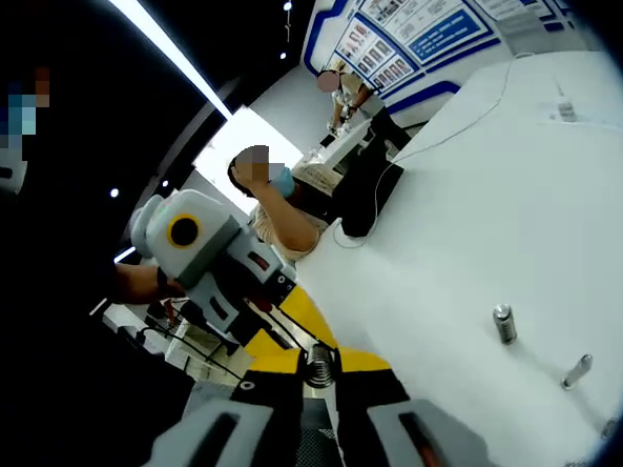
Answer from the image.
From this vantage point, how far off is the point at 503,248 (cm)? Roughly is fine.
18 cm from the camera.

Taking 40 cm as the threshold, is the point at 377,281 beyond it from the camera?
No.

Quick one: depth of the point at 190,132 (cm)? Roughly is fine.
It's 320 cm away.

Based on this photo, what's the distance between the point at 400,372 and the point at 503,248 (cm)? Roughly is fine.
Somewhere around 18 cm.

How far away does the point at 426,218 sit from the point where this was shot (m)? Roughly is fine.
It's about 0.33 m away.

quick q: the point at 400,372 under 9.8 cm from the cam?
No.

